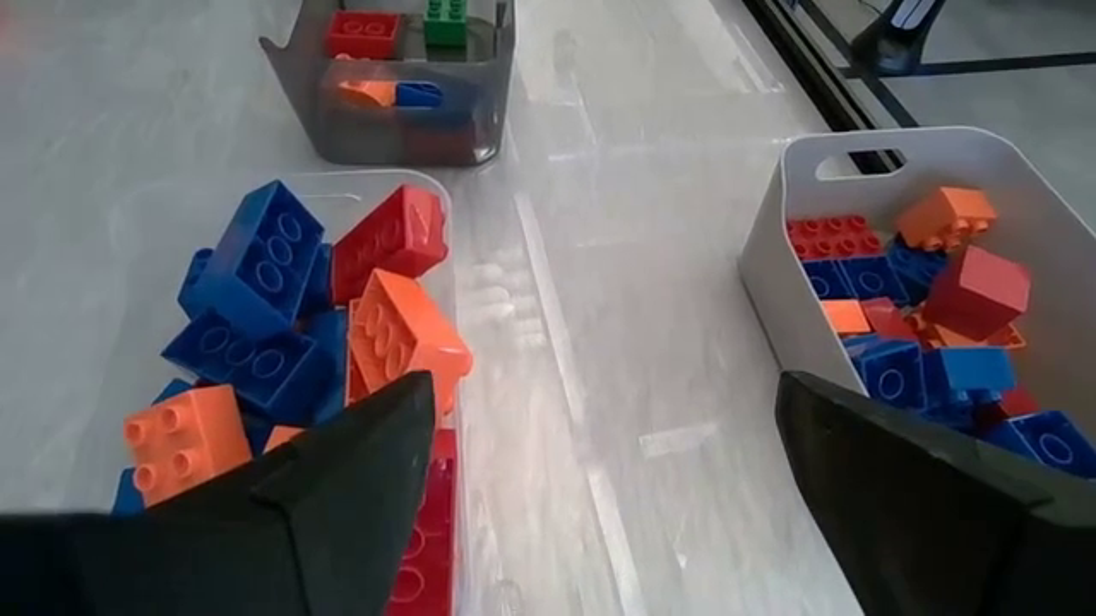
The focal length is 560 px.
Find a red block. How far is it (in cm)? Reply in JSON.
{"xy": [980, 291], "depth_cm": 26.4}
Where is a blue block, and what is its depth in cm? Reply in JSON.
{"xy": [252, 281], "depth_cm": 21.6}
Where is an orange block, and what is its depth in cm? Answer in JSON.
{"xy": [184, 435], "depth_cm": 19.8}
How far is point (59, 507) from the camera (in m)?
0.241
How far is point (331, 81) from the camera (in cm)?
32.6
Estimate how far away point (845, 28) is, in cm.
213.3
